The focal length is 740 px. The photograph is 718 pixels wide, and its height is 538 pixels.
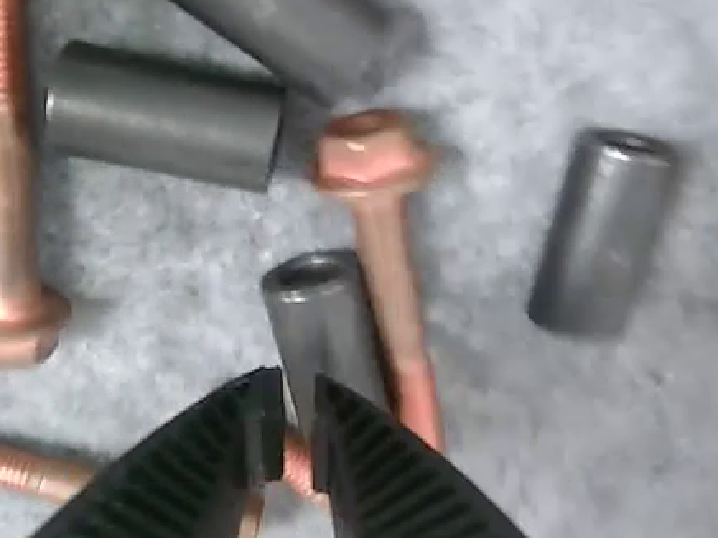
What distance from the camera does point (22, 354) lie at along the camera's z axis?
129mm

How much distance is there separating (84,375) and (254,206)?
5.1 cm

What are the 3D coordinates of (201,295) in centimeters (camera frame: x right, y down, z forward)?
(-3.0, 0.5, 14.3)

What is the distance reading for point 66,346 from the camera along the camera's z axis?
0.147 metres

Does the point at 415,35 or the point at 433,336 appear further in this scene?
the point at 433,336

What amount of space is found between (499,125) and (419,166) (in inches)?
0.79

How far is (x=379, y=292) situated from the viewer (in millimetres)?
134

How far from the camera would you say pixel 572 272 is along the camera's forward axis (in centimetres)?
13.0

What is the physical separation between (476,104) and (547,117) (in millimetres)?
13

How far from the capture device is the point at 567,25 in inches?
4.90

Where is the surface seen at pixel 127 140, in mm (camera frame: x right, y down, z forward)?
(-36, -20, 114)

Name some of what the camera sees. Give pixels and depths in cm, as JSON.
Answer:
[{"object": "bolt shaft", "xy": [392, 288], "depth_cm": 13.3}, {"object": "lone sleeve", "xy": [603, 229], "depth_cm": 12.6}, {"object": "crowded sleeve", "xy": [326, 326], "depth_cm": 13.0}]

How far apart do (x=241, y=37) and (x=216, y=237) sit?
42 millimetres

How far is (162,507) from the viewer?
0.311ft

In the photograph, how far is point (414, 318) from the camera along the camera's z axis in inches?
5.42

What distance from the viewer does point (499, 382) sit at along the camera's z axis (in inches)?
6.05

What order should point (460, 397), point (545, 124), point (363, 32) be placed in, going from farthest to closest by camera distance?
1. point (460, 397)
2. point (545, 124)
3. point (363, 32)

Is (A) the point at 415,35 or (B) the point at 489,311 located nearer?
(A) the point at 415,35
